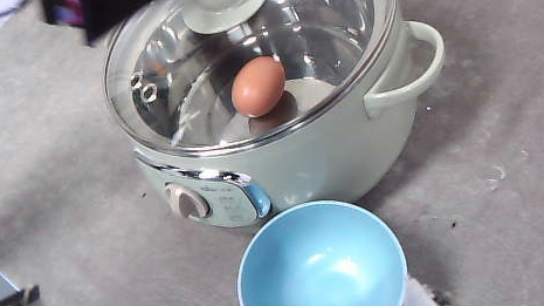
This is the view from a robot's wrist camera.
The egg doesn't move. Which direction in the frame, up or down, does the lid have to travel to reach it? Down
In the picture, do the jaws of the gripper sit to the left or to the right of the lid? Left
What lateral direction should the gripper take to approach the egg? Right
